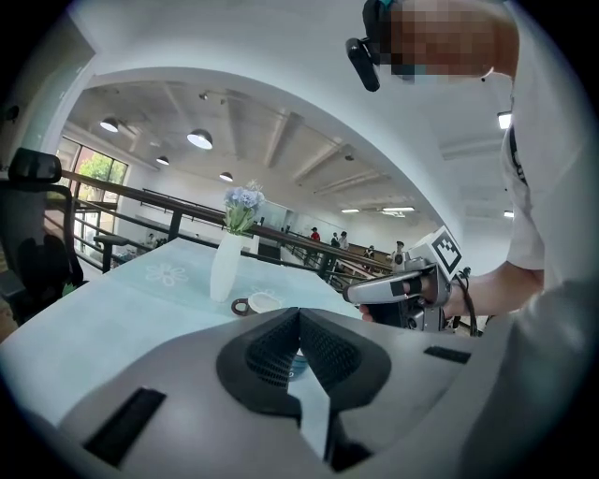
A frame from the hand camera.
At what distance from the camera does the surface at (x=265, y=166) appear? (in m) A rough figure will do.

~5.07m

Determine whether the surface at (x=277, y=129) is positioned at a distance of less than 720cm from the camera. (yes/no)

yes

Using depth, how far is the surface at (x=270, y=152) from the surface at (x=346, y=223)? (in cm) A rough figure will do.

~403cm

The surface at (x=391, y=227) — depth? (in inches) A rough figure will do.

~188in

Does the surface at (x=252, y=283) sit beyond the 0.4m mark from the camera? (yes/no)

yes

